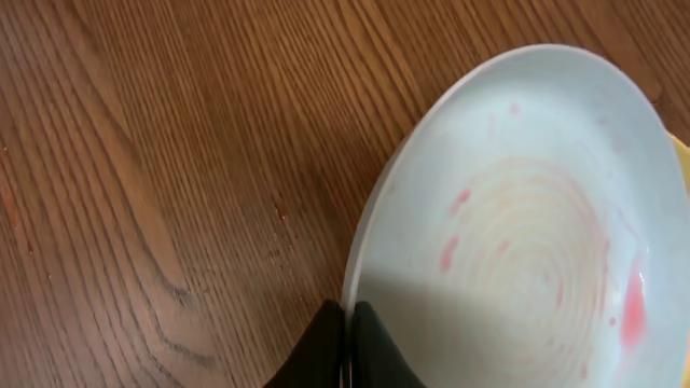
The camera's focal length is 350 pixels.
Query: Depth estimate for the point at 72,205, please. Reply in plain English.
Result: The point at 72,205 sits about 19.4 cm away.
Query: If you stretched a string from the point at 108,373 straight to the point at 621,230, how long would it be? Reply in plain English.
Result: My estimate is 26.3 cm.
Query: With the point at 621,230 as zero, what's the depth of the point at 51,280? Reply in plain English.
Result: Around 3.3 cm deeper.
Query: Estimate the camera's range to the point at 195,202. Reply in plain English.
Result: The camera is 19.3 cm from the point at 195,202.
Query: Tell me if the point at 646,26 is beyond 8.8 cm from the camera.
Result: yes
